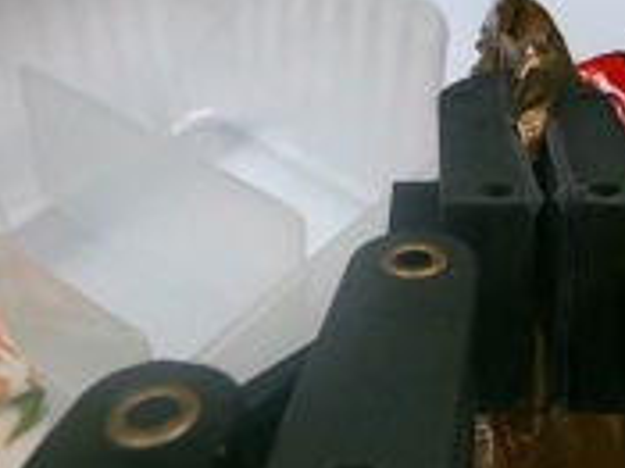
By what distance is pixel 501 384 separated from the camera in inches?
3.40

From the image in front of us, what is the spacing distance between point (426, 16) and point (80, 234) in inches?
6.04

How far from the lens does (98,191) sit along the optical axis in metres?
0.296

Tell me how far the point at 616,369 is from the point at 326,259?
0.503 feet

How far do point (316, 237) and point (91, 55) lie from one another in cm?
10.9

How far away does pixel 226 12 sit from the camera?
327 millimetres

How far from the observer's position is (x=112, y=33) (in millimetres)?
310

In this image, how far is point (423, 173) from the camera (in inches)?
11.68

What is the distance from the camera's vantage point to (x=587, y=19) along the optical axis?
1.447 feet

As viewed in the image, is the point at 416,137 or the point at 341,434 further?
the point at 416,137

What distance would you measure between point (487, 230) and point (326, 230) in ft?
0.770

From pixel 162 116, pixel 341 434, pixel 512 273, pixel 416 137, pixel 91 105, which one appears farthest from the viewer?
pixel 162 116

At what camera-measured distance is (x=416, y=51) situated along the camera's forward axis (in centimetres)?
27.5

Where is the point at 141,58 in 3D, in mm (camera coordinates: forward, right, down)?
(327, -67, -72)

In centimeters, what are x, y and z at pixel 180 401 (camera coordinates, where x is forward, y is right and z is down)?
(6.5, -1.0, 1.3)

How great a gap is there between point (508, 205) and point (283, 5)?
248mm

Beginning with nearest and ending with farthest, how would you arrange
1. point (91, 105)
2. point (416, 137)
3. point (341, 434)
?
1. point (341, 434)
2. point (91, 105)
3. point (416, 137)

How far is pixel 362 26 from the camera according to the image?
0.287m

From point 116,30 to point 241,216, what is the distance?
4.37 inches

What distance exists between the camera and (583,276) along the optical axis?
0.080m

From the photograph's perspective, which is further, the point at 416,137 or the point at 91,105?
the point at 416,137

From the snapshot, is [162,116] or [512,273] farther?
[162,116]

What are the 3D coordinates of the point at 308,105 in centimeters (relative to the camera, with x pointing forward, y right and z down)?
(32.4, 0.0, -5.4)
